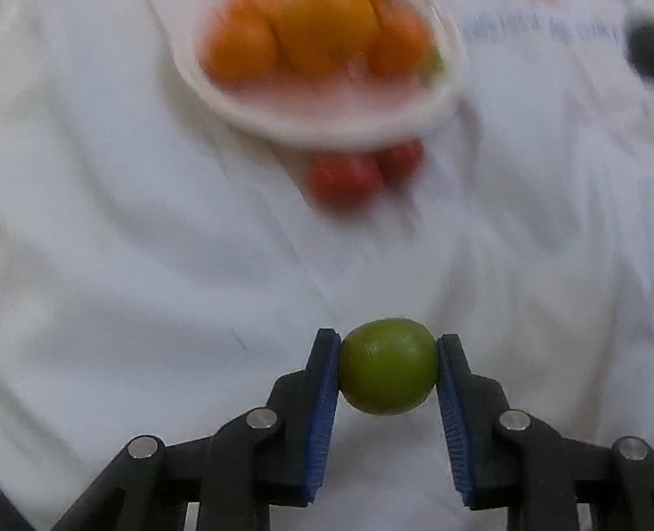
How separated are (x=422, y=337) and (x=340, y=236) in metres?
0.110

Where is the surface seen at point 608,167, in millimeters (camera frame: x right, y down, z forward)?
(212, -74, 242)

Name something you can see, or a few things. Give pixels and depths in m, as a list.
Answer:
- white bedsheet (125, 249): 0.186 m

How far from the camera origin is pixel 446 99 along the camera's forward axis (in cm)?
21.9

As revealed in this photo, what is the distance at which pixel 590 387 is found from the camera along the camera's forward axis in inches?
7.27

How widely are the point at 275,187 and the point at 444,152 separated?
0.110 meters

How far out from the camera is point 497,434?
0.071 m

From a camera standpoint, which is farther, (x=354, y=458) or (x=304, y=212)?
(x=304, y=212)

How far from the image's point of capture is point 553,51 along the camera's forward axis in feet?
0.877

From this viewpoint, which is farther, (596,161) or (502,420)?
(596,161)

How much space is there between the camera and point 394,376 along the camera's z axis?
0.346ft

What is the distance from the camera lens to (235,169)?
21.1 cm

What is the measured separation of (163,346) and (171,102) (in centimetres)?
14.0

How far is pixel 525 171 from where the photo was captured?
0.230m

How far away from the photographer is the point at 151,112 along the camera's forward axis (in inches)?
8.21

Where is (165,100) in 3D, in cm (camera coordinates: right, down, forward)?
(-10.1, -9.6, 21.3)

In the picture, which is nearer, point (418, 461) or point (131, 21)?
point (418, 461)

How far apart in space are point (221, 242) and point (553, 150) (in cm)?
22.1
